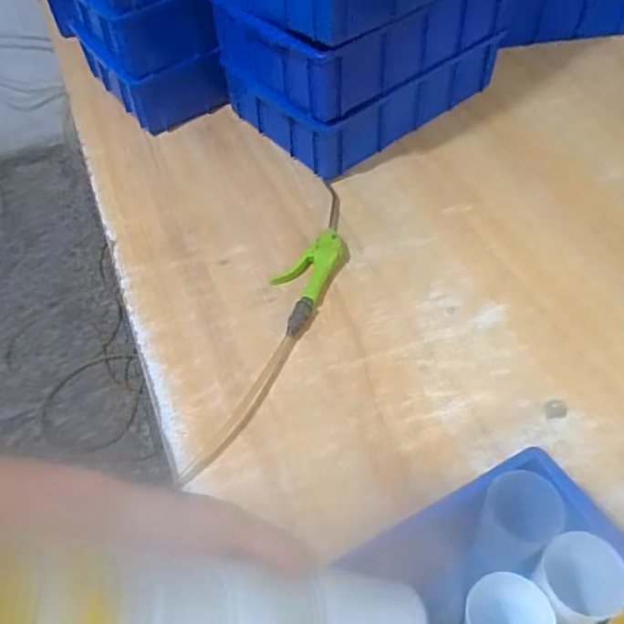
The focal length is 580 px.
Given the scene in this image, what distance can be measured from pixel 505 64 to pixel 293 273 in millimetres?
606

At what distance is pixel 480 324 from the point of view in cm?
72.1

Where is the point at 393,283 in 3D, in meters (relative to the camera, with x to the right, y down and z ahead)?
(0.107, -0.038, 0.762)

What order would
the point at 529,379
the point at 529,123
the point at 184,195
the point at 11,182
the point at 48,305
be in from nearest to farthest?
the point at 529,379, the point at 184,195, the point at 529,123, the point at 48,305, the point at 11,182

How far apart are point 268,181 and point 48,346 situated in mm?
1067

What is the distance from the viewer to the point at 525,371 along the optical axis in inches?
26.86

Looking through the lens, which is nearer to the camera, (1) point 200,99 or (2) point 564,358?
(2) point 564,358

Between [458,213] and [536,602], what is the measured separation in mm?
532

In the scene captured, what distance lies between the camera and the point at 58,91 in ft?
6.537

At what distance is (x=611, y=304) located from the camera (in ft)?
2.397

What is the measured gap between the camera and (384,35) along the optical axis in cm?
74.9

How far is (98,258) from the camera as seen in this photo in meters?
1.793

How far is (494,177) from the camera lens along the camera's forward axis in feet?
2.876

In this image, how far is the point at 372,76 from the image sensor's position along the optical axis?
2.586 ft

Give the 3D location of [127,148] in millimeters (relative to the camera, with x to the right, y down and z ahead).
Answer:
(-302, -267, 953)

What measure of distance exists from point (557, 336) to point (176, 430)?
0.468m

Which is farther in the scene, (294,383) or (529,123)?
(529,123)

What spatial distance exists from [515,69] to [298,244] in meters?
0.571

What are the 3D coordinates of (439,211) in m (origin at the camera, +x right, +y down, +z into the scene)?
(0.182, -0.144, 0.833)

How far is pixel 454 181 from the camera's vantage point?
86.5cm

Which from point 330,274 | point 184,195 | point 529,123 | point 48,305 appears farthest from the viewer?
point 48,305

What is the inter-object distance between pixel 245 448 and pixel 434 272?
13.27 inches

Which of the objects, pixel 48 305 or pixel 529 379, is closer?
pixel 529 379
